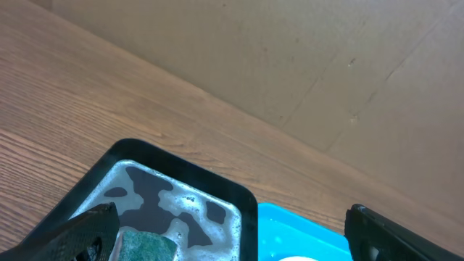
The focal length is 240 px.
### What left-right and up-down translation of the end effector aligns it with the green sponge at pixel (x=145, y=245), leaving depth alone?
left: 7.5 cm; down: 10.5 cm

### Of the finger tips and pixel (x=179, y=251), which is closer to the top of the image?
the finger tips

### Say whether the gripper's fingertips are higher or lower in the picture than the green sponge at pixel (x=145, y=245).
higher

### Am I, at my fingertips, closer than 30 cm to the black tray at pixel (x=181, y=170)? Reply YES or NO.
YES

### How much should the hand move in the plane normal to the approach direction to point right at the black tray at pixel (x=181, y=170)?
left: 6.6 cm; down: 10.6 cm

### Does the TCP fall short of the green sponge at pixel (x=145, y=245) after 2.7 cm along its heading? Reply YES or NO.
YES

